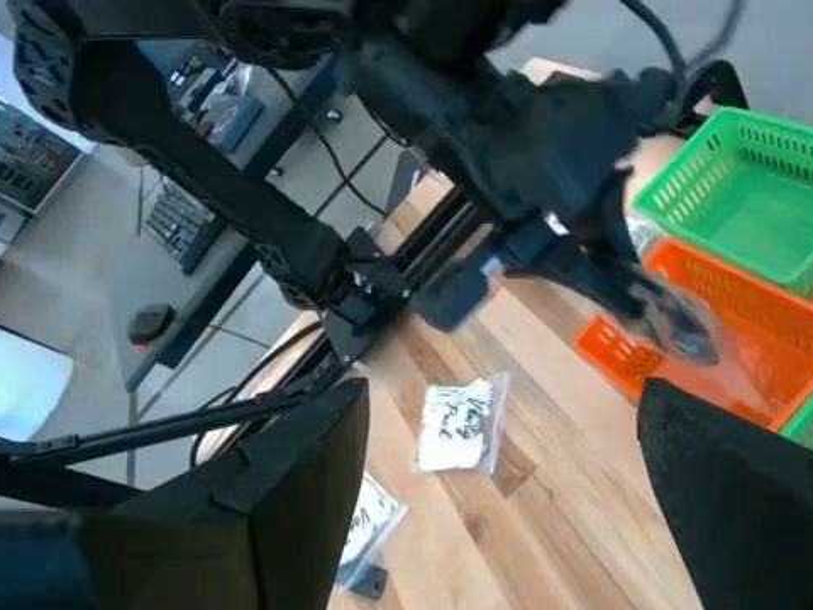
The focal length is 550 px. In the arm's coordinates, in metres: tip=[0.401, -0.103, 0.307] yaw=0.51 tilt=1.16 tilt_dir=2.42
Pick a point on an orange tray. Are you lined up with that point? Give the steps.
Orange tray: at (788, 339)
Going straight down, the gripper lands: below the image
Error right in the image ≈ 0.049 m
Error up in the image ≈ 0.170 m
Image right, in the arm's axes = (cos(yaw), sin(yaw)) = (cos(0.51), sin(0.51)) = (0.873, 0.488)
Image up, in the arm's axes = (-sin(yaw), cos(yaw)) = (-0.488, 0.873)
Move = error right × image right + error up × image up = 0.049 × (0.873, 0.488) + 0.170 × (-0.488, 0.873) = (-0.040, 0.172) m
Goal = tip + move = (0.401, -0.103) + (-0.040, 0.172) = (0.361, 0.069) m
Length of the move = √((-0.040)² + 0.172²) = 0.177 m
Lined up (within 0.02 m)? 0.177 ≥ 0.02, so no
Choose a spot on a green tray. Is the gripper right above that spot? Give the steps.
Green tray: at (769, 194)
Going straight down, the gripper lands: below the image
Error right in the image ≈ 0.083 m
Error up in the image ≈ 0.303 m
Image right, in the arm's axes = (cos(yaw), sin(yaw)) = (cos(0.51), sin(0.51)) = (0.873, 0.488)
Image up, in the arm's axes = (-sin(yaw), cos(yaw)) = (-0.488, 0.873)
Move = error right × image right + error up × image up = 0.083 × (0.873, 0.488) + 0.303 × (-0.488, 0.873) = (-0.075, 0.305) m
Goal = tip + move = (0.401, -0.103) + (-0.075, 0.305) = (0.326, 0.202) m
Length of the move = √((-0.075)² + 0.305²) = 0.314 m
Lined up (within 0.02 m)? 0.314 ≥ 0.02, so no
